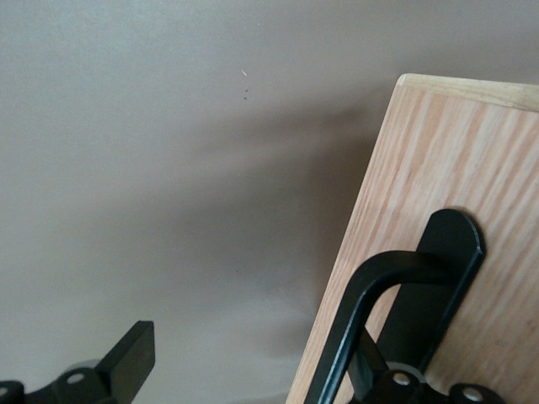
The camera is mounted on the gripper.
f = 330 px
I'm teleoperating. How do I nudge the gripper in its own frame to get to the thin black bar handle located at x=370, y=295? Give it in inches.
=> Right: 2.0 in / up: 0.9 in / back: 1.3 in.
